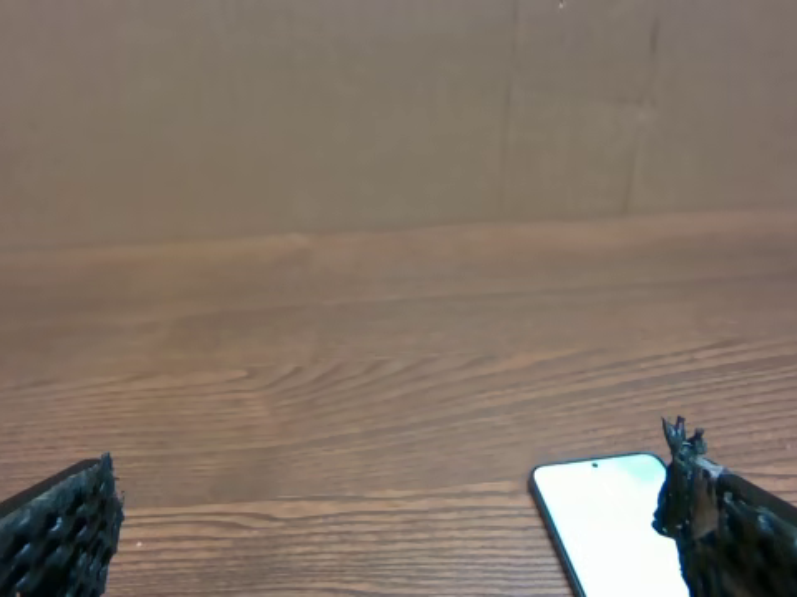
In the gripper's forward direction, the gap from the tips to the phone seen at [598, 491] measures 14.2 cm.
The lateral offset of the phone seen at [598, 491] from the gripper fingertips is 11.9 cm right.
